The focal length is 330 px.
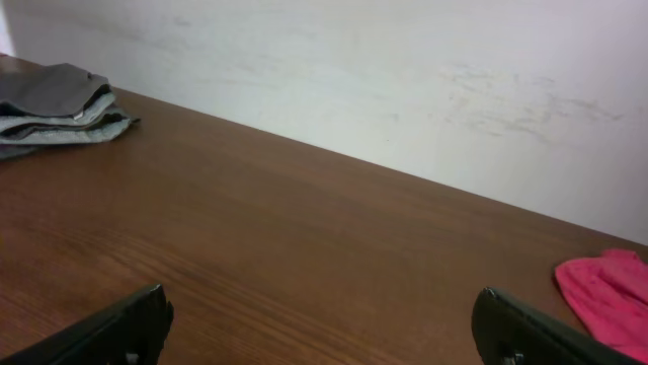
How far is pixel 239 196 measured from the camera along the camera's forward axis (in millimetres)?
459

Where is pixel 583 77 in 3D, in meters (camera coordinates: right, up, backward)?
(0.389, 0.154, -0.482)

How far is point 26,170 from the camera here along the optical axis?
1.391 feet

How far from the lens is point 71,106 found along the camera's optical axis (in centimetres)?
49.9

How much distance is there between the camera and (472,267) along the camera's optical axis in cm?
41.1

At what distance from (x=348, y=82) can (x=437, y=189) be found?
25.0 centimetres

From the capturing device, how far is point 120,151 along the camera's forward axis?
510mm

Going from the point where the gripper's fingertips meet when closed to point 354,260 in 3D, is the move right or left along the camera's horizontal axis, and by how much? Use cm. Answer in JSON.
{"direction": "right", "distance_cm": 4.0}

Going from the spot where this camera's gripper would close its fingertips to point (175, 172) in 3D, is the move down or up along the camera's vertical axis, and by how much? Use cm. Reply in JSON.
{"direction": "up", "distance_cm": 4.7}

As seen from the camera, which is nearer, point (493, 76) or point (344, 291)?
point (344, 291)

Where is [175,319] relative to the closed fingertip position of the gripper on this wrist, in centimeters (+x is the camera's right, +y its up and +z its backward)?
(-12.2, -8.2, -18.0)

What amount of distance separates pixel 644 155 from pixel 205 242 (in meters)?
0.646

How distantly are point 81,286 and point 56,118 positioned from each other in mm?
323

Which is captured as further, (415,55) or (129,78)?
(129,78)

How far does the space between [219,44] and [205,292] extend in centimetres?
51.1

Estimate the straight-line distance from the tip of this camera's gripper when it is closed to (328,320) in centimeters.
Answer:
22.7

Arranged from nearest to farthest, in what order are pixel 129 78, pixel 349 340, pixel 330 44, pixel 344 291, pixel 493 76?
pixel 349 340, pixel 344 291, pixel 493 76, pixel 330 44, pixel 129 78

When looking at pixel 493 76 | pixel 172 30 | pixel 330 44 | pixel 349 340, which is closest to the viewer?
pixel 349 340

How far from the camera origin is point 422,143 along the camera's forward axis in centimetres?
59.6

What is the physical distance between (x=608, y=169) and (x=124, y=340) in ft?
2.219

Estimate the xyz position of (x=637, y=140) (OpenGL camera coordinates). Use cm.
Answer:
(47.8, 6.2, -49.3)

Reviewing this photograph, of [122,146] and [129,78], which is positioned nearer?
[122,146]

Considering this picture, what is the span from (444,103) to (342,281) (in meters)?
0.367

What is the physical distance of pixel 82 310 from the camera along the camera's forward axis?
0.876 ft

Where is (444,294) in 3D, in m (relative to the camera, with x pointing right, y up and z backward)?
(0.136, -0.124, -0.359)

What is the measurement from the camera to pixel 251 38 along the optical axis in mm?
617

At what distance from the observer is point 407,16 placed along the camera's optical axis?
52.3 cm
